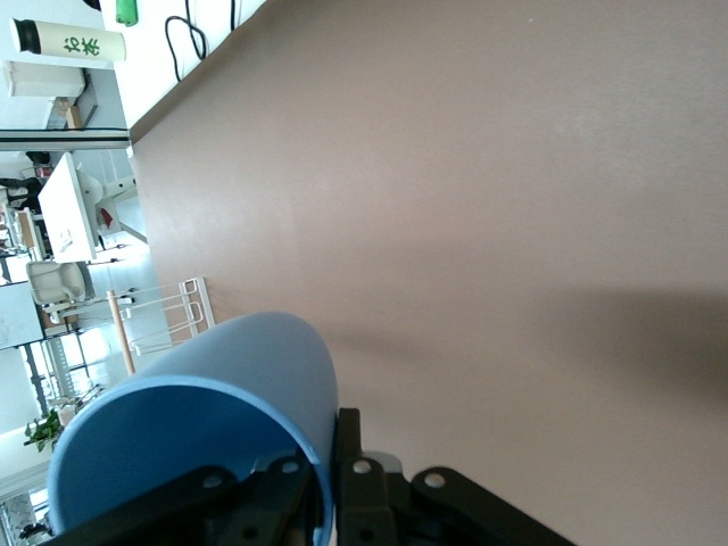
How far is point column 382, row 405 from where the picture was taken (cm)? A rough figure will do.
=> 58 centimeters
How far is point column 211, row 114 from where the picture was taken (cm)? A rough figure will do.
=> 78 centimeters
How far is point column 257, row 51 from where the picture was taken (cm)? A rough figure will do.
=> 63 centimeters
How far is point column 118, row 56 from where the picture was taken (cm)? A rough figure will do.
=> 108 centimeters
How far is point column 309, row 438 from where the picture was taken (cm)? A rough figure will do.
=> 12 centimeters
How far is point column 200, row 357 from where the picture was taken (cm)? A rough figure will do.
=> 13 centimeters
